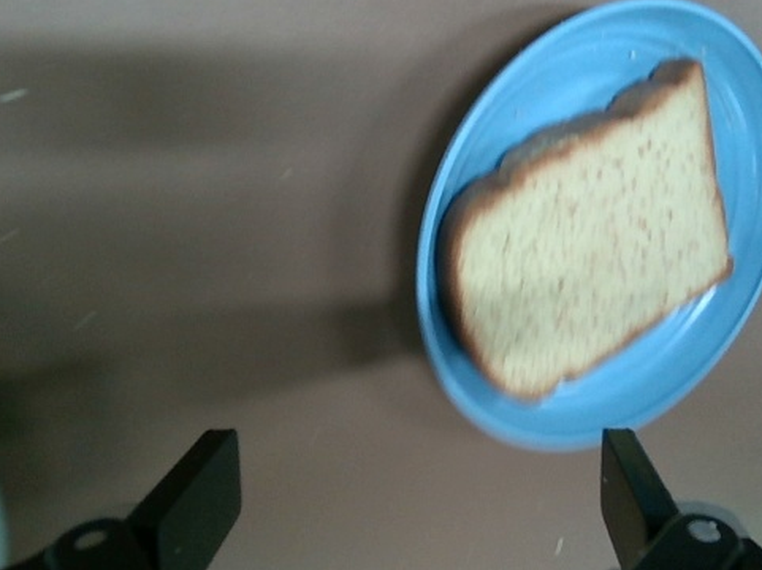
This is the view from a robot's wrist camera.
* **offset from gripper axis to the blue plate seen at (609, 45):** right: 7.0 cm, up: 12.1 cm
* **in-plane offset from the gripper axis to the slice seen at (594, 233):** right: 6.6 cm, up: 4.4 cm
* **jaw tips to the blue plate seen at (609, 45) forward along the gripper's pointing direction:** 9.6 cm
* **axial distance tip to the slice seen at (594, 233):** 9.9 cm
